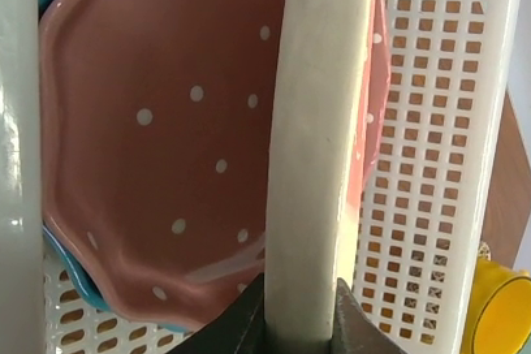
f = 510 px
Laying a cloth over one half of the frame, left or right, which half leaves the part of the pink dotted plate located at (154, 147) covered? left
If this photo were flipped left-to-right, on which side would the blue plate located at (83, 281) appear, left or right? right
